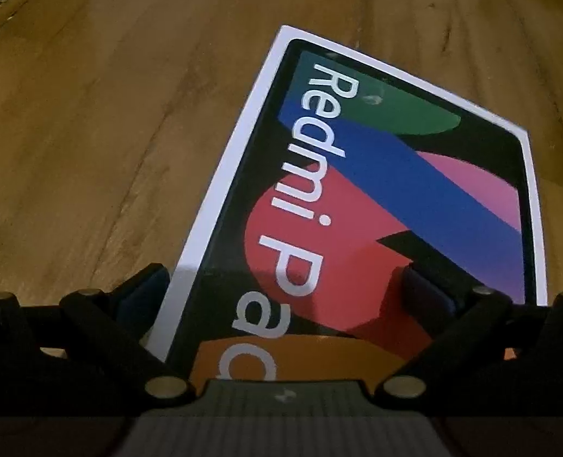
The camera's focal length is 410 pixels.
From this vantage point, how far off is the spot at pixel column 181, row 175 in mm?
251 mm
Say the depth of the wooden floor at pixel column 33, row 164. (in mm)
231 mm
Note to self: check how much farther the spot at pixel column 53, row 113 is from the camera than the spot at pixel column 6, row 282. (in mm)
52 mm
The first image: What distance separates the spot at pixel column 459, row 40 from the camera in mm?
394 mm
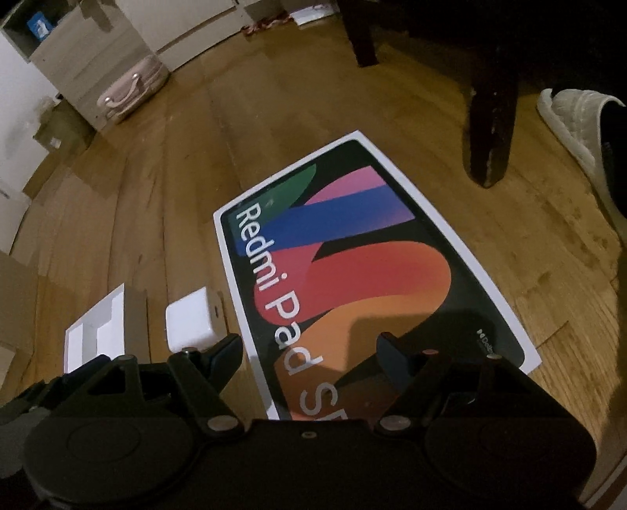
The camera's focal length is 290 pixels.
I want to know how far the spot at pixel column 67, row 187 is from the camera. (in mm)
789 mm
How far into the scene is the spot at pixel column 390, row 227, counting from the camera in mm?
206 mm
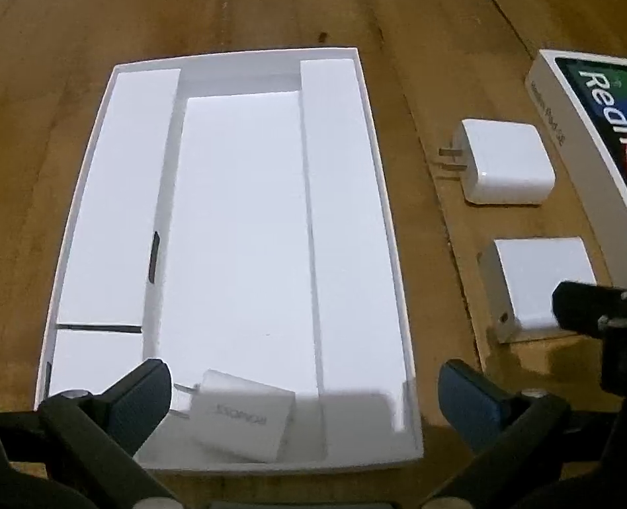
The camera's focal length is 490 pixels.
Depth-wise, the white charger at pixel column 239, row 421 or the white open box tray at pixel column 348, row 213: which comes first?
the white charger
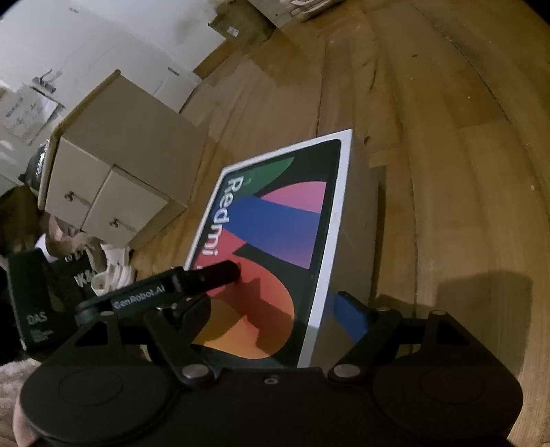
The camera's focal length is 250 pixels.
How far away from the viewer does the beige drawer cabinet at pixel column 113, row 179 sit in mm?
457 mm
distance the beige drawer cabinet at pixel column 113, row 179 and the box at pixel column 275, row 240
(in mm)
448 mm
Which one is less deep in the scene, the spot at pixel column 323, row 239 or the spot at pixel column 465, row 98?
the spot at pixel column 323, row 239
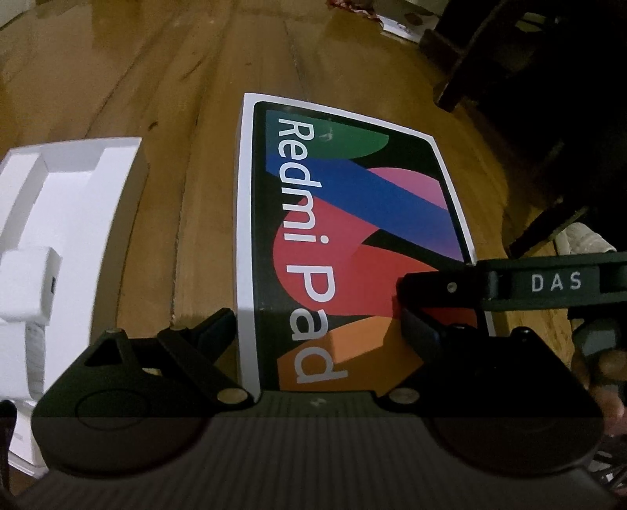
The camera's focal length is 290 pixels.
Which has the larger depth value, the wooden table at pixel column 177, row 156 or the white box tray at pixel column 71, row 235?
the wooden table
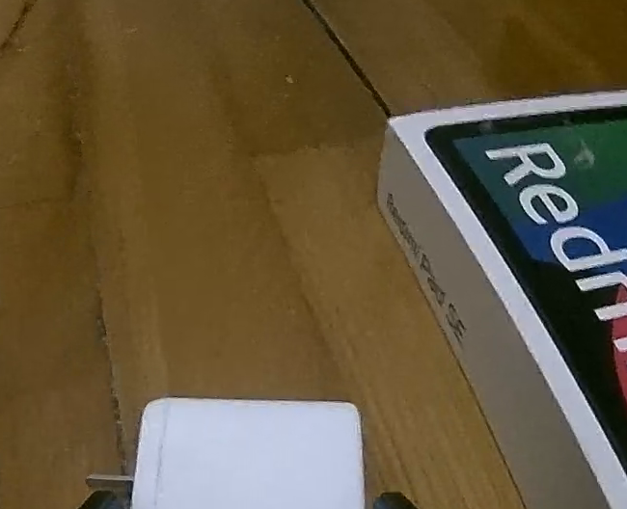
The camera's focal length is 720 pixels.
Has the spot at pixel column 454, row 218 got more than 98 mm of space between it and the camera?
yes
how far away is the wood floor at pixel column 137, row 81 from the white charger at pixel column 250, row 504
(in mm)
234 mm
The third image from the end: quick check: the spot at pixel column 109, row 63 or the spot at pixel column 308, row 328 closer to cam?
the spot at pixel column 308, row 328
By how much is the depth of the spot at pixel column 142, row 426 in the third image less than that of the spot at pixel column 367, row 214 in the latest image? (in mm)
145 mm
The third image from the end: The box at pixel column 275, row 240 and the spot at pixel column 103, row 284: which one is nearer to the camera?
the box at pixel column 275, row 240
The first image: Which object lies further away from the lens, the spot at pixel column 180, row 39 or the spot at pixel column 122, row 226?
the spot at pixel column 180, row 39
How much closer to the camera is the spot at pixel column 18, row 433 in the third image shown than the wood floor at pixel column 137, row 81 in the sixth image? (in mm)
239 mm
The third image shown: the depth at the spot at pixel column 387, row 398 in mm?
198 mm
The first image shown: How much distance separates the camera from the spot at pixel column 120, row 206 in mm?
234 mm
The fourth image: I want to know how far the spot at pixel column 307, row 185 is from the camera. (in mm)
185 mm
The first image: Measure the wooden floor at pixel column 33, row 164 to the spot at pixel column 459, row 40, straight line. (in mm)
436 mm
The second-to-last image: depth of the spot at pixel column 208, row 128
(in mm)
274 mm
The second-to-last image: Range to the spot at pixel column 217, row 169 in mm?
249 mm
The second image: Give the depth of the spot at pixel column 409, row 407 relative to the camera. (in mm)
63 mm
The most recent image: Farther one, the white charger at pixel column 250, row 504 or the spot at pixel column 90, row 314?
the spot at pixel column 90, row 314
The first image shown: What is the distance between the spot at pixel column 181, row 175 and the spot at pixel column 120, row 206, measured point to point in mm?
44 mm
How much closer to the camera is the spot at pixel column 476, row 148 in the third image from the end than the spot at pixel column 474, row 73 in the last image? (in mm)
166 mm
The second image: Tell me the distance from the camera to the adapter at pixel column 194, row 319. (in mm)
247 mm
